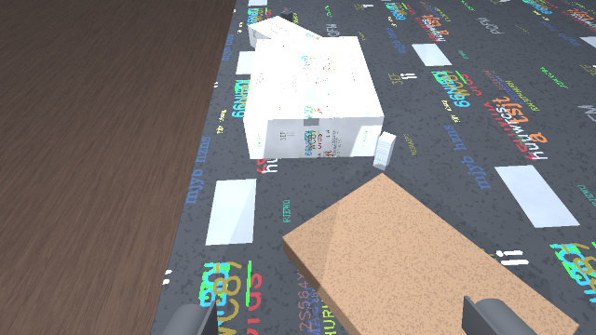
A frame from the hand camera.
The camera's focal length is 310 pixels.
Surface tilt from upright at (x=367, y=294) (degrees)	90 degrees
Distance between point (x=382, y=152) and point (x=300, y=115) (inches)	4.7 in
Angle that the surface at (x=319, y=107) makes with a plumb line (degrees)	90 degrees
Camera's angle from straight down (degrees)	44 degrees
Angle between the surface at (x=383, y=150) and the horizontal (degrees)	90 degrees
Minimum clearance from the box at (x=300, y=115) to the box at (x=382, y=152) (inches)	0.3 in
